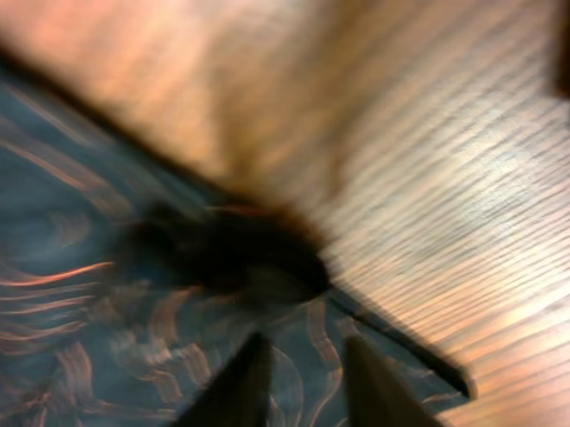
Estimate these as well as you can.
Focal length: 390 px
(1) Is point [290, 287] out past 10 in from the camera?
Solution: no
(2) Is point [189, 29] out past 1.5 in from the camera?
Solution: yes
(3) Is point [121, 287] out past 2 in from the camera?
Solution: yes
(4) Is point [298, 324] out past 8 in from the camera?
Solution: no
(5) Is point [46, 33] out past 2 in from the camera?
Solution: yes
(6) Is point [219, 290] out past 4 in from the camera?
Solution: yes
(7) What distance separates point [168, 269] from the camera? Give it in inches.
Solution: 5.0 in
